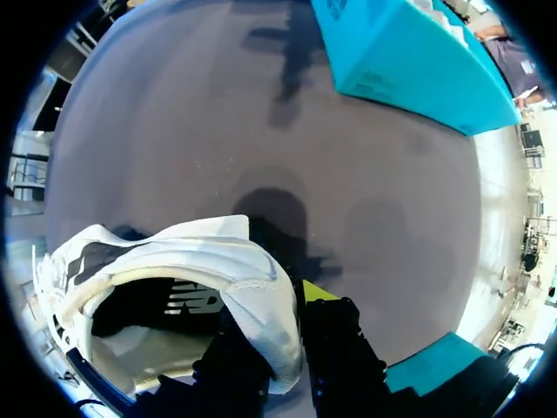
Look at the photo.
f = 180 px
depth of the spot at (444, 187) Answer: It's roughly 0.19 meters from the lens.
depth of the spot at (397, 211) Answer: It's roughly 0.18 meters from the lens.
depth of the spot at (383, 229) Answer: It's roughly 0.18 meters from the lens.
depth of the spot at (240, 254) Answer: It's roughly 0.08 meters from the lens.
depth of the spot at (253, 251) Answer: It's roughly 0.09 meters from the lens.
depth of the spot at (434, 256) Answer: It's roughly 0.20 meters from the lens.
